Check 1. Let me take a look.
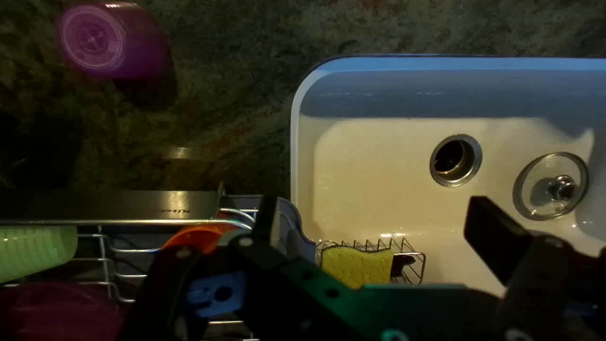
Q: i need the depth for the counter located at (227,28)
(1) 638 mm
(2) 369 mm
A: (2)
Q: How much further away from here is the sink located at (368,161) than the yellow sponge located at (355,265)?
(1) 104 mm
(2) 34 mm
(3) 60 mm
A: (1)
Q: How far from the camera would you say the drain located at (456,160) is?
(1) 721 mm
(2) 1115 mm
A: (1)
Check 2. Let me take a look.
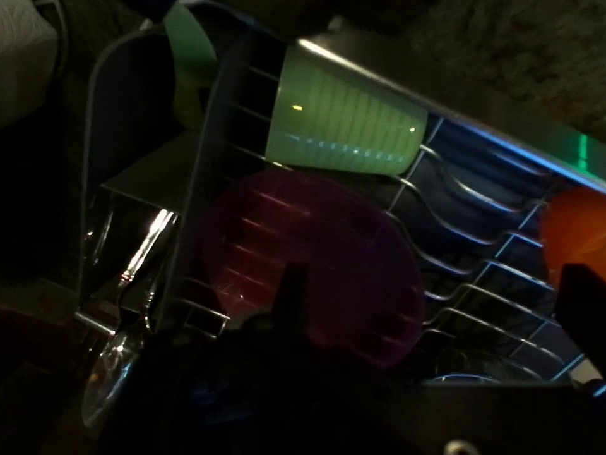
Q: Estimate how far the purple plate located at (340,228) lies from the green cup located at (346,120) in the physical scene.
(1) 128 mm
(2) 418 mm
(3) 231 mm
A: (1)
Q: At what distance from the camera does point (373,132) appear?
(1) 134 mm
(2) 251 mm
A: (2)
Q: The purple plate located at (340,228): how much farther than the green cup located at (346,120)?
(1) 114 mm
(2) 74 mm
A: (1)
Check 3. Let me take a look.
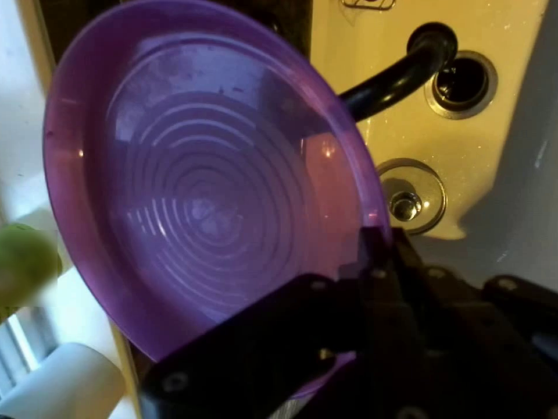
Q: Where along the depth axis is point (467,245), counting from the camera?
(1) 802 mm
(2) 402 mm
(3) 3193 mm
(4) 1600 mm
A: (1)
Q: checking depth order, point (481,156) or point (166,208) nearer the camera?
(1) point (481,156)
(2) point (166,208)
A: (2)
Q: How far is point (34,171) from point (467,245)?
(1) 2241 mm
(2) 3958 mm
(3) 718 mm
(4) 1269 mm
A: (3)
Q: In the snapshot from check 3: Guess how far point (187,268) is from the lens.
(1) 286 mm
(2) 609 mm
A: (1)
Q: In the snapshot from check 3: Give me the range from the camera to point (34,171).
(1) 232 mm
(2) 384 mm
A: (2)
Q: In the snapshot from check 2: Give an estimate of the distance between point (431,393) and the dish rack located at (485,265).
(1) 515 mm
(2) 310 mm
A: (2)
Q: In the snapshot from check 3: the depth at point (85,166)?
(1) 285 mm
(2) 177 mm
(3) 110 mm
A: (1)
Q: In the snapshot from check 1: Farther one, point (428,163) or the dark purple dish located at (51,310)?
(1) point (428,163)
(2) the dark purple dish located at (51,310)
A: (1)
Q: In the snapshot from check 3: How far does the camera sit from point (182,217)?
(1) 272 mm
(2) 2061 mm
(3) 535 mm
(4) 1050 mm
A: (1)
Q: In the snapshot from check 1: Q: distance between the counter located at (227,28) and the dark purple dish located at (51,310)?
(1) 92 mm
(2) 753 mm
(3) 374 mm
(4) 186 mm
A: (3)
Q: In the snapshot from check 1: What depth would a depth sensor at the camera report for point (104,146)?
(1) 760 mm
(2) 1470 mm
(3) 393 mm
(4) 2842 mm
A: (3)
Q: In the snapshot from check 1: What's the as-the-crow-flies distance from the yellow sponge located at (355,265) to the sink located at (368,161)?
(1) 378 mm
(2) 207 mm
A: (2)
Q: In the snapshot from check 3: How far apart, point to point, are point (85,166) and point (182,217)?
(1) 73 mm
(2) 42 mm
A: (1)
